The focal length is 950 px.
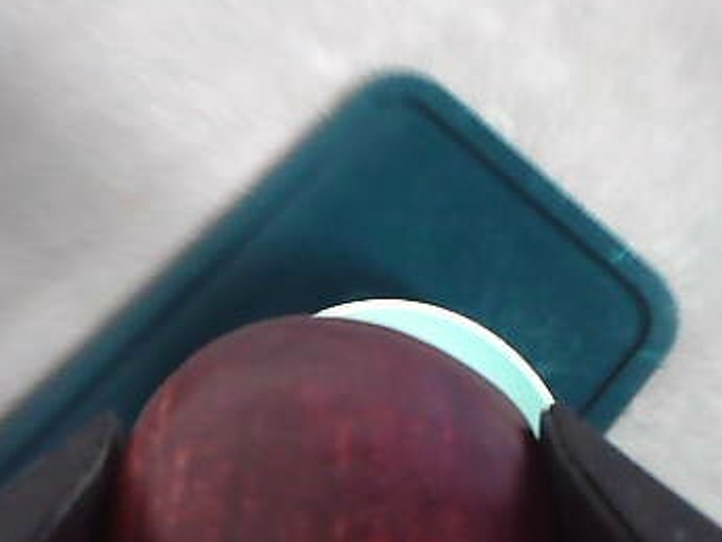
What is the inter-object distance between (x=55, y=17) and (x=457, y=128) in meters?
0.173

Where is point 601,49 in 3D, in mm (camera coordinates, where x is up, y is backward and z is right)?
(99, -421, 107)

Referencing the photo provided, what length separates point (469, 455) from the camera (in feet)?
0.327

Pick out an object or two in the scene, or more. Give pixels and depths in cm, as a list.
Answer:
- dark maroon plum (342,526): 9.0 cm

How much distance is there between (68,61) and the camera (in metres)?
0.381

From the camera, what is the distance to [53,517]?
0.096 metres

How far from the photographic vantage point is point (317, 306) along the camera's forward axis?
369 millimetres

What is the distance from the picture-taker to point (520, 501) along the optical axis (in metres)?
0.103

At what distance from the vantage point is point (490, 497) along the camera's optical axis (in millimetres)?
98

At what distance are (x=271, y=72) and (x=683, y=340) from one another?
0.200 meters

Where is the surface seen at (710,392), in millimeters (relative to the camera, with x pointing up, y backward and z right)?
(-47, -383, 137)

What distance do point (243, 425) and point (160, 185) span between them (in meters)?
0.289

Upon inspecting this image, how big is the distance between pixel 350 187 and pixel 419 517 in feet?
0.978

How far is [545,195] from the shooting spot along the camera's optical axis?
39.1 centimetres

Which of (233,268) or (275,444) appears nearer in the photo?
(275,444)

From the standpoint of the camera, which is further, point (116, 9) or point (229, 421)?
point (116, 9)

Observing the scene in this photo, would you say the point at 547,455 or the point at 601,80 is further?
the point at 601,80

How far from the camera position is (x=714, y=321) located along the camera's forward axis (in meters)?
0.392
